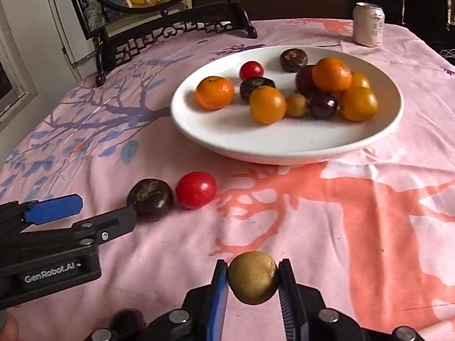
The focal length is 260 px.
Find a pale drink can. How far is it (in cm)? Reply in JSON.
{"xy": [369, 24], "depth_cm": 37.4}
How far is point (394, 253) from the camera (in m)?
0.158
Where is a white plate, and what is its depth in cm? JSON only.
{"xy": [286, 144], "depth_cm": 23.2}
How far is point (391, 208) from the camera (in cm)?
18.0
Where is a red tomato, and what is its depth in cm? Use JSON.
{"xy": [195, 190], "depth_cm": 19.3}
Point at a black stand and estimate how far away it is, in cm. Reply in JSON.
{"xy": [242, 14], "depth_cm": 48.0}
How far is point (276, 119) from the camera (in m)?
0.240
